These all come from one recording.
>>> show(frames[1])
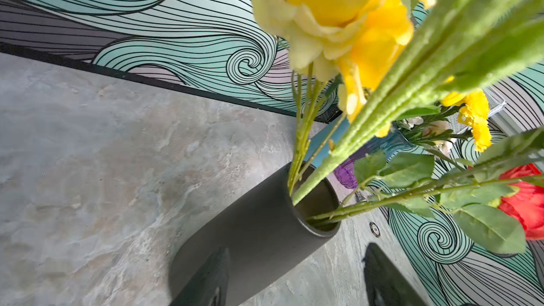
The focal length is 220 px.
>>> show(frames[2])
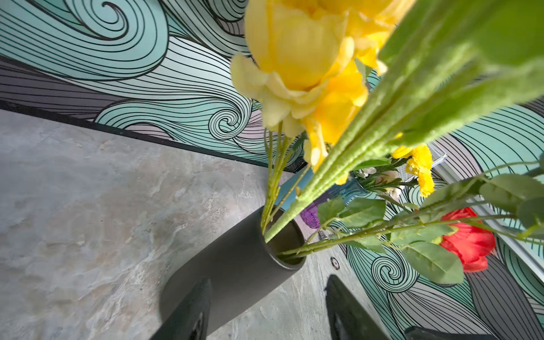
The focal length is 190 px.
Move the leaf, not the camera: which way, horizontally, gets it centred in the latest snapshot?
Left.

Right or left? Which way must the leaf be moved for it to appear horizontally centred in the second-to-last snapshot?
Left.

